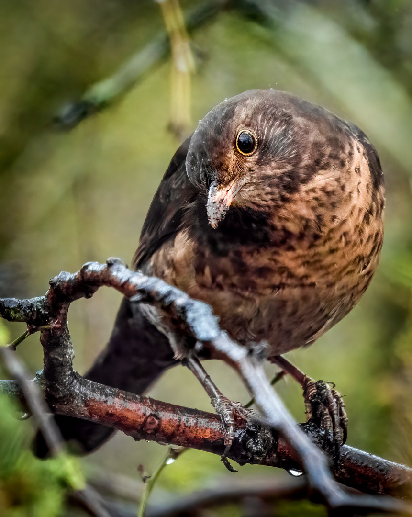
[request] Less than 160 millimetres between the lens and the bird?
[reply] no
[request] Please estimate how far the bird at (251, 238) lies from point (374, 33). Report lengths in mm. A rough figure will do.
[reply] 100 millimetres
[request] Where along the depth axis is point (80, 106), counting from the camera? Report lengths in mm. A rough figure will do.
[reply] 318 millimetres
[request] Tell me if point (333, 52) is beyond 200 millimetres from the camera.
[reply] yes
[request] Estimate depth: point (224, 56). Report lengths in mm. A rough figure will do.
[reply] 333 millimetres
